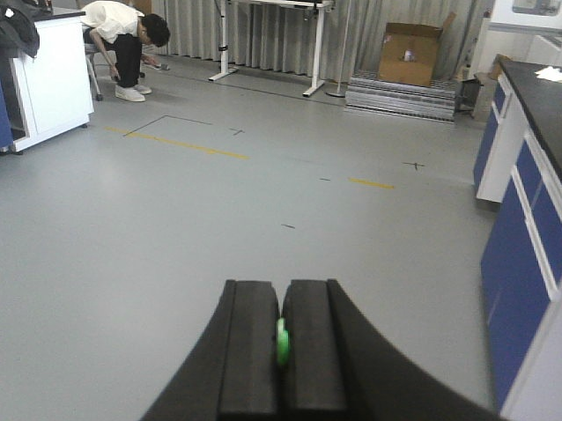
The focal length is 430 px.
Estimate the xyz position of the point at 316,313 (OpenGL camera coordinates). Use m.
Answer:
(0.008, -0.024, -0.103)

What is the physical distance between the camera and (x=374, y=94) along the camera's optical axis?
155.43 inches

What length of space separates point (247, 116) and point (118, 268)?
2.069m

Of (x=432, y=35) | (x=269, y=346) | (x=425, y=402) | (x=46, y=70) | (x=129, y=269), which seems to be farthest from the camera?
(x=432, y=35)

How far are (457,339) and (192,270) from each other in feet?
3.395

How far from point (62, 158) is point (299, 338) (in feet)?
9.350

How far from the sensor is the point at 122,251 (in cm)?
186.7

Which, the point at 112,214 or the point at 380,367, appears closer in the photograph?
the point at 380,367

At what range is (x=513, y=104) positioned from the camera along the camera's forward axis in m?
2.098

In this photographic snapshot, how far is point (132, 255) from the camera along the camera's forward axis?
184.8 cm

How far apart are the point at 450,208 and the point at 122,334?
1.789 meters

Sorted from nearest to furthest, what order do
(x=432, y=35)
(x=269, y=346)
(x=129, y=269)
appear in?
(x=269, y=346) → (x=129, y=269) → (x=432, y=35)

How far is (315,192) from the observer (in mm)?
2458

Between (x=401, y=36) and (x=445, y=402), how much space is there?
4214 millimetres

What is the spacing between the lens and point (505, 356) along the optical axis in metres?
1.266

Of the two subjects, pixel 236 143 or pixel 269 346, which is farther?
pixel 236 143

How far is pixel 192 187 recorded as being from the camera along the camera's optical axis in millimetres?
2411

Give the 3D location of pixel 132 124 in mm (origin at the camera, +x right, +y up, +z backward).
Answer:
(-1087, 631, -3172)

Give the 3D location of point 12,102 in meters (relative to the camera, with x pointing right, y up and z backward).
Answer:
(-1.578, 0.637, -2.555)

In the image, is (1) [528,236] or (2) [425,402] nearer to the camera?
(2) [425,402]

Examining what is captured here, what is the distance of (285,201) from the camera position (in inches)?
92.60

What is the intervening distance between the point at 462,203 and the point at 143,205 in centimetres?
175.5

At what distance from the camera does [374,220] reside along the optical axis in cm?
224.0
